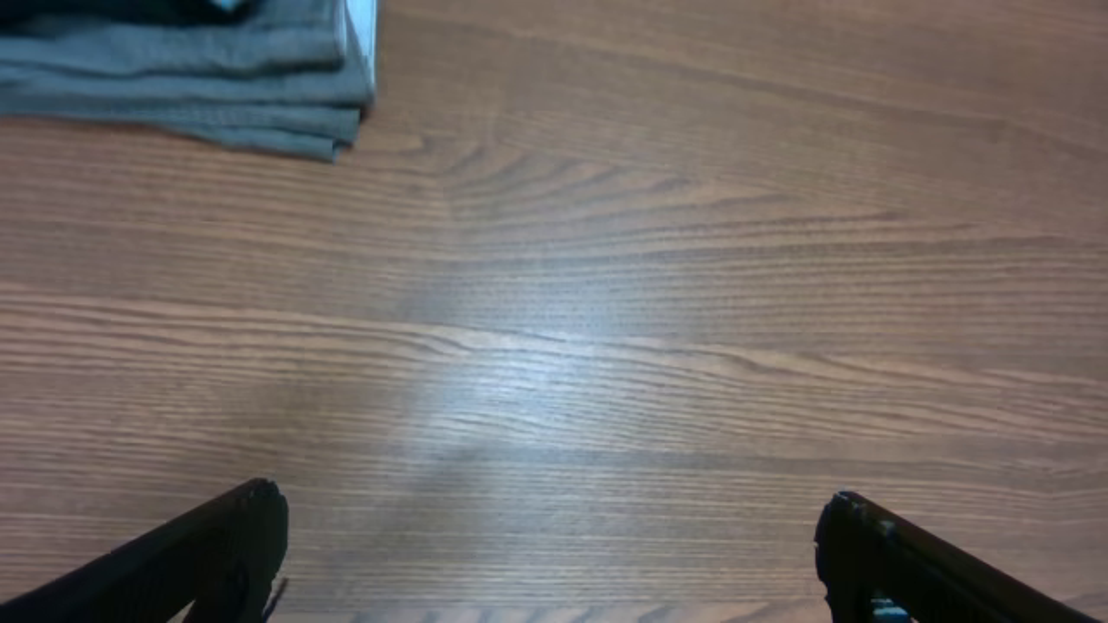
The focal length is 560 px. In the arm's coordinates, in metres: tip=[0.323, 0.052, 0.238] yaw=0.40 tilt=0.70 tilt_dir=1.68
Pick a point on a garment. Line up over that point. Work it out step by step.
Garment: pixel (255, 83)
Going straight down, the gripper lands at: (455, 453)
Offset right in the picture ≈ -0.118 m
Offset up in the picture ≈ 0.195 m
Picture right, in the arm's axes = (cos(yaw), sin(yaw)) = (cos(0.40), sin(0.40)) = (0.921, 0.389)
Picture up, in the arm's axes = (-sin(yaw), cos(yaw)) = (-0.389, 0.921)
Move = offset right × picture right + offset up × picture up = -0.118 × (0.921, 0.389) + 0.195 × (-0.389, 0.921) = (-0.185, 0.134) m
Goal = tip + move = (0.323, 0.052) + (-0.185, 0.134) = (0.138, 0.186) m
Distance to move = √((-0.185)² + 0.134²) = 0.228 m
Lined up to begin with (within 0.02 m)? 0.228 ≥ 0.02, so no
